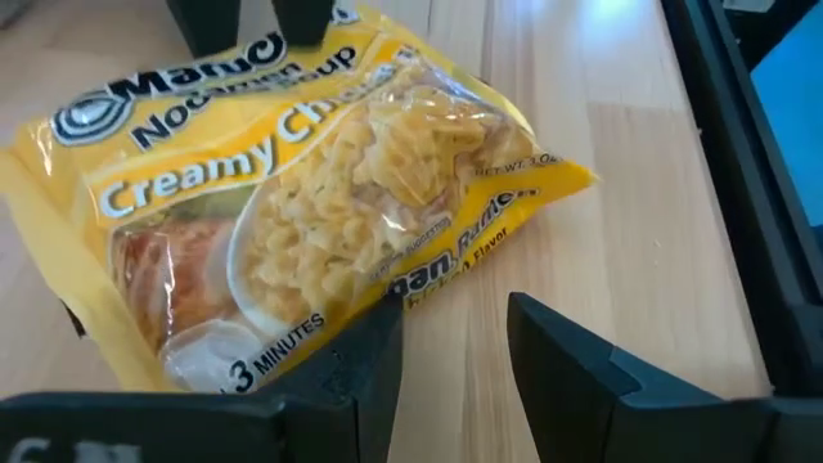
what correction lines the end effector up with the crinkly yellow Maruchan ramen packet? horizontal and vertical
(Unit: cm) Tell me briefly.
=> The offset is 4.7 centimeters left and 3.1 centimeters up.
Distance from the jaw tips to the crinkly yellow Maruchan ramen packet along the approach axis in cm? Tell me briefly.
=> Roughly 0.8 centimeters.
